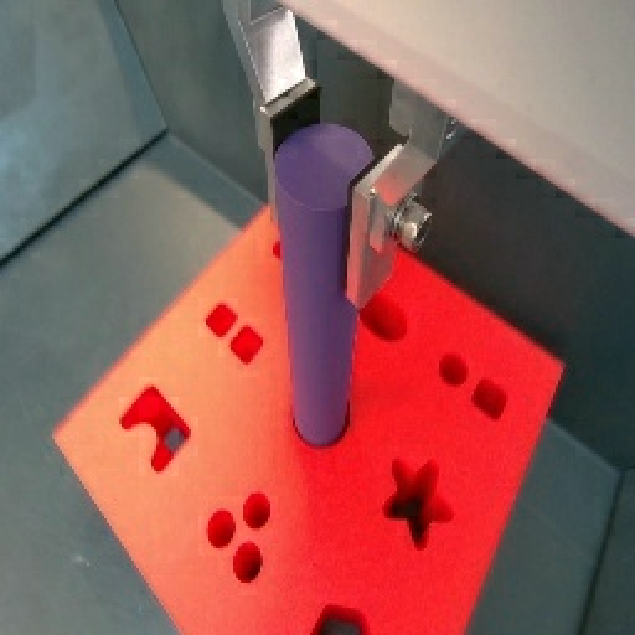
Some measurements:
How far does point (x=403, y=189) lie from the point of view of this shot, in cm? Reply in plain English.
Point (x=403, y=189) sits about 10.6 cm away.
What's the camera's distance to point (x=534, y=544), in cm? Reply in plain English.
24.7 cm, roughly.
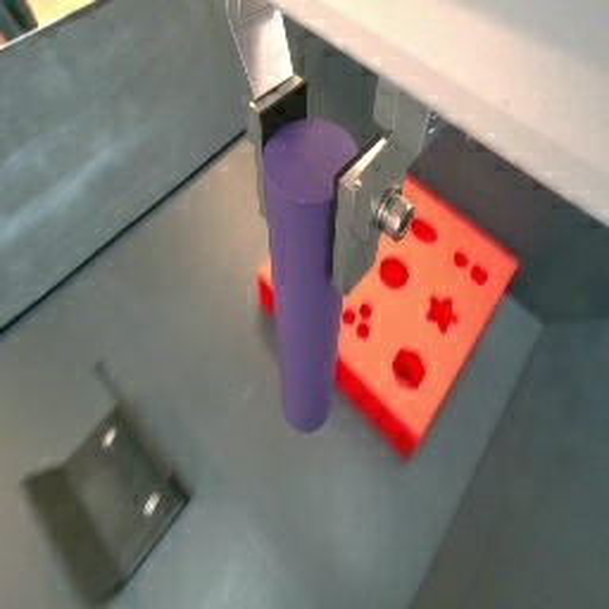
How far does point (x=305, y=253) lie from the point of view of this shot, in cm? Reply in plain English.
Point (x=305, y=253) sits about 13.2 cm away.
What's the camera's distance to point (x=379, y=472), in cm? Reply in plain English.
39.8 cm, roughly.
